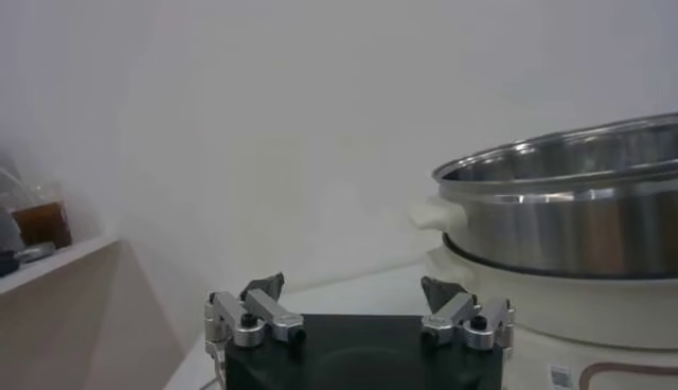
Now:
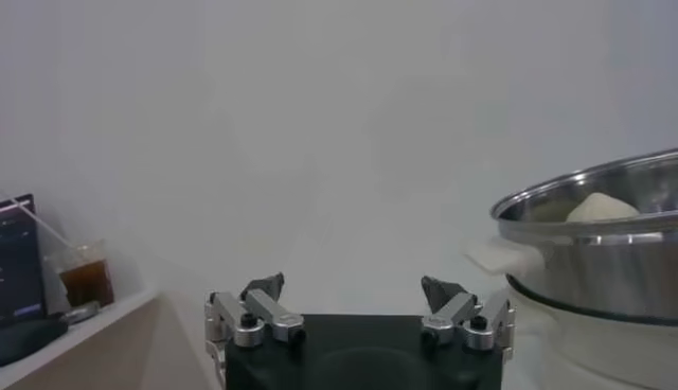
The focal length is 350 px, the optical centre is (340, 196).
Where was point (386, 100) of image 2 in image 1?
[353, 57]
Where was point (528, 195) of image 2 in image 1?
[473, 160]
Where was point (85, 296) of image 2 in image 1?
[39, 236]
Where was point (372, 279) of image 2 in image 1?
[329, 234]
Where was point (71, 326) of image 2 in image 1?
[23, 265]
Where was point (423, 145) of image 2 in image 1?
[386, 106]
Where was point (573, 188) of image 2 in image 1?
[515, 156]
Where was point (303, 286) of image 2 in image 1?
[262, 238]
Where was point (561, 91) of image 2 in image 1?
[525, 62]
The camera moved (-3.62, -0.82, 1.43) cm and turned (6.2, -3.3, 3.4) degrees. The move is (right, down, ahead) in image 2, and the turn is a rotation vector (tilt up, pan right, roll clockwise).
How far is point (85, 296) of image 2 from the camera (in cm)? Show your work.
In image 1: (39, 236)
Lens distortion: small
Corrected for the turn = (39, 236) rotated by (-6.2, 3.3, -3.4) degrees = (71, 289)
Disparity in x = 71 - 85 = -14 px
Pixels from centre = 71 - 340 = -269 px
Depth = (focal length * move right - pixels from centre * move ahead) / disparity = (350 * (-3.62) - (-269) * 1.43) / (-14) = (-1267 - (-384.67)) / (-14) = -882.33 / (-14) = 63.0 cm
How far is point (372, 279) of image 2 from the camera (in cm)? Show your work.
In image 1: (329, 234)
Lens distortion: small
Corrected for the turn = (329, 234) rotated by (-6.2, 3.3, -3.4) degrees = (353, 273)
Disparity in x = 353 - 372 = -19 px
Pixels from centre = 353 - 340 = 13 px
Depth = (focal length * move right - pixels from centre * move ahead) / disparity = (350 * (-3.62) - 13 * 1.43) / (-19) = (-1267 - 18.59) / (-19) = -1285.59 / (-19) = 67.7 cm
